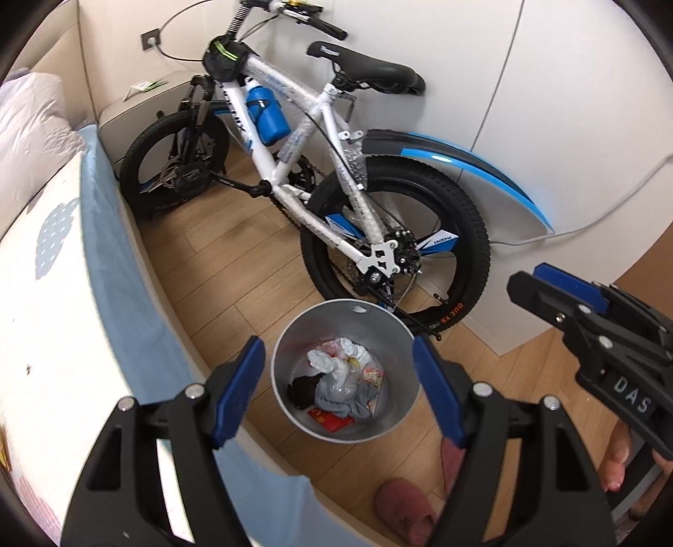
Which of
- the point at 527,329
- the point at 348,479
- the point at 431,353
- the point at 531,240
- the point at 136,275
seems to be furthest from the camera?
the point at 527,329

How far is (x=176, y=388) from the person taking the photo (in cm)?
20.6

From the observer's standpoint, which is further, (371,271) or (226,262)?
(226,262)

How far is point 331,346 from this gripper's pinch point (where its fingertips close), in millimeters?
480

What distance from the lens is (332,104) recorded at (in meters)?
0.438

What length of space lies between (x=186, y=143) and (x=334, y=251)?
57.8 cm

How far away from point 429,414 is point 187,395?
659 mm

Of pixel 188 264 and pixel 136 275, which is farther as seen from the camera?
pixel 188 264

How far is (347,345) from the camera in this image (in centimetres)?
58.7

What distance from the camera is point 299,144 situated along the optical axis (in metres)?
0.501

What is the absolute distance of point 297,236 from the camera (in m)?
0.836

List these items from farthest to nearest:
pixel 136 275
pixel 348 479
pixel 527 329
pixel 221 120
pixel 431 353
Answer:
pixel 221 120 → pixel 527 329 → pixel 348 479 → pixel 136 275 → pixel 431 353

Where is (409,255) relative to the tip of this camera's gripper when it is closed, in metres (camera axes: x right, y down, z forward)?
(0.129, -0.067, 0.326)

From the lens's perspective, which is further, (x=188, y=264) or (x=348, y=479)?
(x=188, y=264)

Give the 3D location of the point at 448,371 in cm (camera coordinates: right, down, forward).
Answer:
(4.1, 3.7, 8.6)

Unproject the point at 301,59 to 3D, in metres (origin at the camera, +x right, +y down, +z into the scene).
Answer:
(-0.098, -0.568, 0.509)

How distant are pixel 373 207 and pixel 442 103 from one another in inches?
9.80

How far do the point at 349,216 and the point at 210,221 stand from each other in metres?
0.572

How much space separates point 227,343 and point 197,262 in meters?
0.298

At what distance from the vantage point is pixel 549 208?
0.335m

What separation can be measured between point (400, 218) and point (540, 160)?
33.5 centimetres

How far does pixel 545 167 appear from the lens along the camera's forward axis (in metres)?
0.302

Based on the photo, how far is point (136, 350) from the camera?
178 millimetres

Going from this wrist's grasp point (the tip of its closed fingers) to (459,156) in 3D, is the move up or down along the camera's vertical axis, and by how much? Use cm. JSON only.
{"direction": "up", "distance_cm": 22.2}

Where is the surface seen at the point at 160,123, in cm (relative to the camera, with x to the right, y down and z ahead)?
(-51.3, -43.0, 51.8)

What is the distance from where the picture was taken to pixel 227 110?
2.067 ft

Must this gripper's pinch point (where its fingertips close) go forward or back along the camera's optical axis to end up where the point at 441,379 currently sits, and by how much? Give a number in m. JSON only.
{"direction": "back", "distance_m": 0.048}
